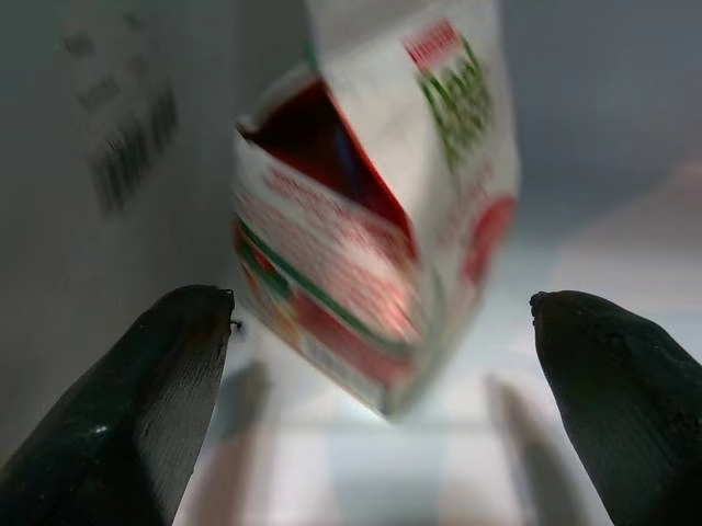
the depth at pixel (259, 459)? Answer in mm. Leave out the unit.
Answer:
122
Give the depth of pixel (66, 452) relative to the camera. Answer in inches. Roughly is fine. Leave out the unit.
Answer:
2
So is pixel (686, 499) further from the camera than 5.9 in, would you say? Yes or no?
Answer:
No.
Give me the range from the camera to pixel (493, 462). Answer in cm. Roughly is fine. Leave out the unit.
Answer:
13
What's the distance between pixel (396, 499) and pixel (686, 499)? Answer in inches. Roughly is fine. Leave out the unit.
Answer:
3
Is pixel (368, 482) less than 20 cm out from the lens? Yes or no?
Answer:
Yes.
